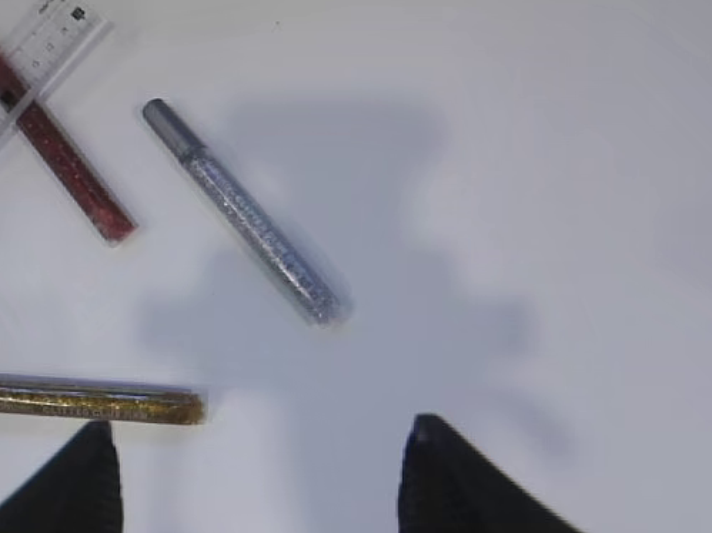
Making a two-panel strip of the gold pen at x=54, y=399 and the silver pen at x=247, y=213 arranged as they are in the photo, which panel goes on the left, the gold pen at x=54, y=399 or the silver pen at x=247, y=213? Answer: The gold pen.
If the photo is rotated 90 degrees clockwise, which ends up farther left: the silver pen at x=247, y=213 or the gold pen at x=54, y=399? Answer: The gold pen.
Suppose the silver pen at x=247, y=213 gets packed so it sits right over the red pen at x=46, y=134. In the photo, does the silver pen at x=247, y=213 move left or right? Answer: Left.
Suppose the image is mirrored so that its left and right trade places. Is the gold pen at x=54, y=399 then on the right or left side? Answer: Right.
